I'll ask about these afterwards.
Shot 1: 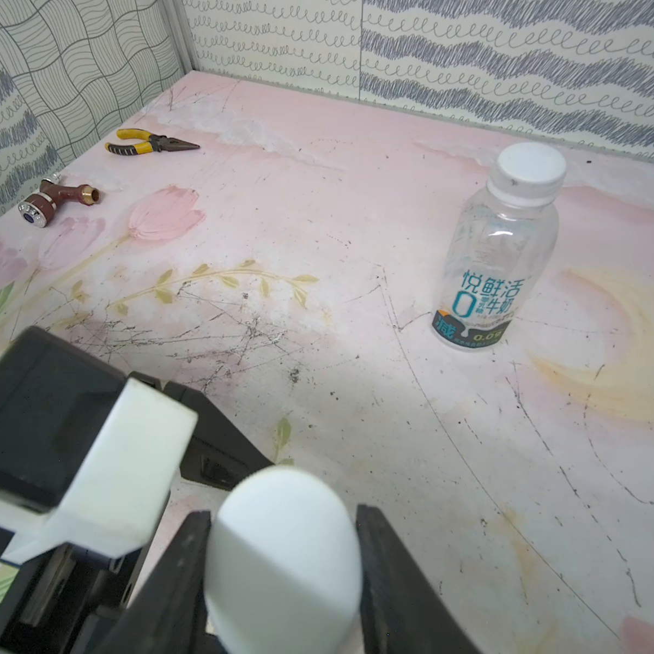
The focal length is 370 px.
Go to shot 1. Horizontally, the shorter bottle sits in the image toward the right.
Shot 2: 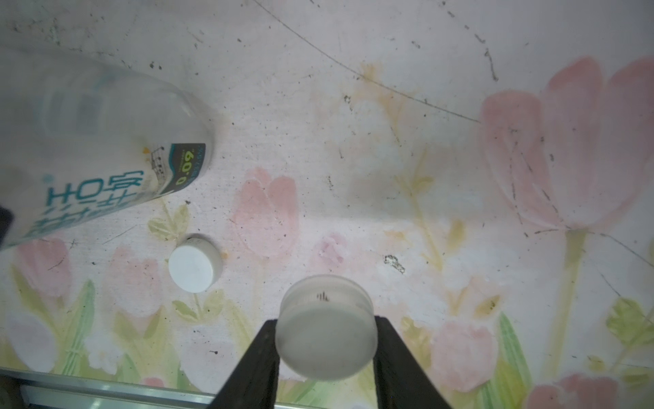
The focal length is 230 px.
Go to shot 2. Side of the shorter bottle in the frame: left.
